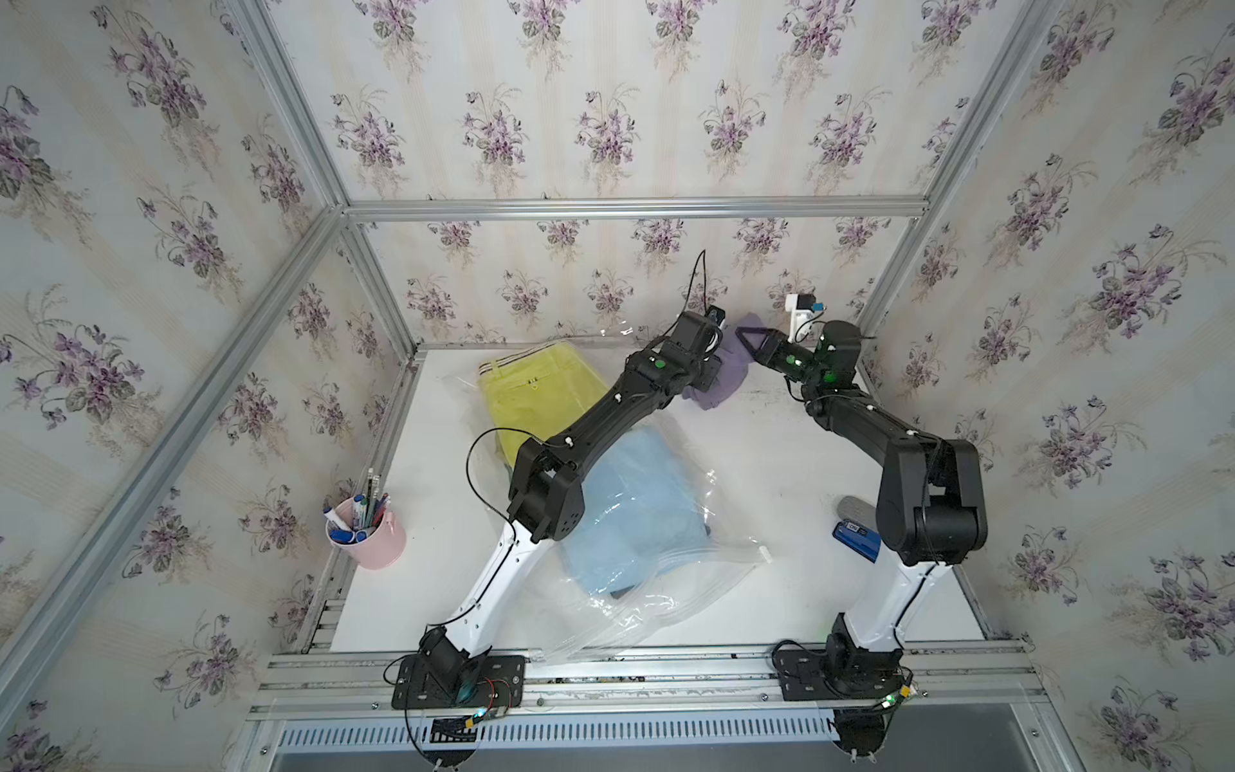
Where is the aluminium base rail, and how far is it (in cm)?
(699, 699), 74.0 cm
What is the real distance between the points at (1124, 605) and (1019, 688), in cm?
21.7
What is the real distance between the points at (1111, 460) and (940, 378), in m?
0.359
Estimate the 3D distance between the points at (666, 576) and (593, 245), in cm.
71.0
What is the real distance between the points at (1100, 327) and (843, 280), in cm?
51.8
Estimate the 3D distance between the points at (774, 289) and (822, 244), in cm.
14.6
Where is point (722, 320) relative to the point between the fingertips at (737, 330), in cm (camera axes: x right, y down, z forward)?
-4.4, -0.9, -6.6
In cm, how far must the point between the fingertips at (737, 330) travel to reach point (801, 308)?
12.3
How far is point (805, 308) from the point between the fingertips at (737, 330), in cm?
13.0
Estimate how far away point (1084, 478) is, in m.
0.691
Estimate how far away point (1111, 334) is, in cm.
65.4
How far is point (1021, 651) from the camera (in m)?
0.788
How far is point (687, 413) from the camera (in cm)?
110.5
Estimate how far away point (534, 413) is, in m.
0.990
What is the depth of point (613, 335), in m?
1.206
